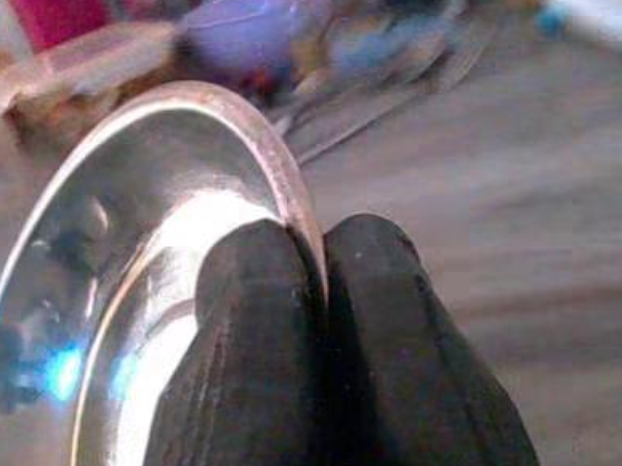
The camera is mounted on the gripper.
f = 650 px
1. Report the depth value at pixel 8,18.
0.631m.
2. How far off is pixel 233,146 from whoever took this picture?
0.128m.
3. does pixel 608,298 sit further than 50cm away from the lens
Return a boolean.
False
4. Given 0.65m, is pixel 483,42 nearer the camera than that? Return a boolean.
True
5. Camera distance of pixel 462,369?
0.066m.
